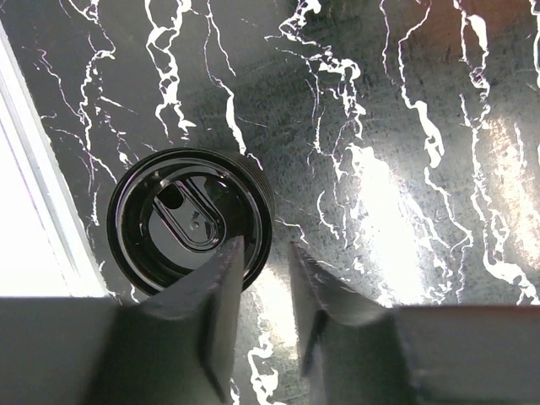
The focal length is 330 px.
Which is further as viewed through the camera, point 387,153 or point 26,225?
point 26,225

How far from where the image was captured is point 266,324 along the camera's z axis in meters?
0.275

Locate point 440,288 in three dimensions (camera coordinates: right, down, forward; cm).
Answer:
(13.9, 6.8, 26.8)

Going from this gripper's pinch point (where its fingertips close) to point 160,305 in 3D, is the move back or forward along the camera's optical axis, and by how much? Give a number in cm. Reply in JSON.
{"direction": "back", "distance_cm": 7.6}

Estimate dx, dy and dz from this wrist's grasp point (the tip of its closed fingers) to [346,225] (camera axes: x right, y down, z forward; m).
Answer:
(0.062, -0.003, 0.115)

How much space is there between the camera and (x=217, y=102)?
0.842 ft

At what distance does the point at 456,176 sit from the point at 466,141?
28 mm

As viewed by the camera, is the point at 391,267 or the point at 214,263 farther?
the point at 391,267

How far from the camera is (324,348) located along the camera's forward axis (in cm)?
6.0

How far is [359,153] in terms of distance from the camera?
0.258 meters

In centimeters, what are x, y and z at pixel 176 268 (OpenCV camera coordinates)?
(-4.5, 3.0, 15.6)

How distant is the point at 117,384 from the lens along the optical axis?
0.034 metres

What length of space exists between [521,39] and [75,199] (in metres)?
0.370

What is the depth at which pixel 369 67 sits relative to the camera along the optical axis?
25.1 cm

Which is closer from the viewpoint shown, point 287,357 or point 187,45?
point 187,45

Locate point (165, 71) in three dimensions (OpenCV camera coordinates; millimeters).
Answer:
(-82, -105, 255)

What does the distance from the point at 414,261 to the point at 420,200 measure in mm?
50

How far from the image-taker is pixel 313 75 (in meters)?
0.252

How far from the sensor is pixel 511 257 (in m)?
0.264

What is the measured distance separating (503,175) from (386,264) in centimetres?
11.5

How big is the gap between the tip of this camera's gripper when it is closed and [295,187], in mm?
120

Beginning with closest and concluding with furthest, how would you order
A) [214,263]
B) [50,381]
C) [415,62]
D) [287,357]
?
[50,381]
[214,263]
[415,62]
[287,357]

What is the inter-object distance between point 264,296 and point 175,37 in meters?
0.217

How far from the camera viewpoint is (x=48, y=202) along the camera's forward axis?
0.274 metres

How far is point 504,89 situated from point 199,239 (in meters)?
0.255

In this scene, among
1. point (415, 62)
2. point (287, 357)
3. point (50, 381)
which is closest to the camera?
point (50, 381)

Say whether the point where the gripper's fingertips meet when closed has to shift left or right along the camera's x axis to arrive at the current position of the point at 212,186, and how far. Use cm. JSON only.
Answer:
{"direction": "left", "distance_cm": 2.4}
